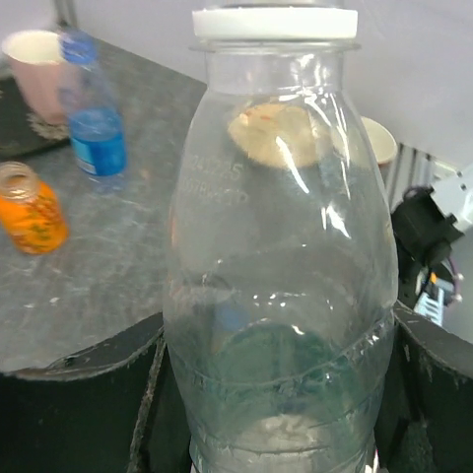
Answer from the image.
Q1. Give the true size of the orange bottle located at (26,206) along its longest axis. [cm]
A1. About 11.3 cm.

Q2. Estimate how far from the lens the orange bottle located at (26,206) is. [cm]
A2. About 42.1 cm.

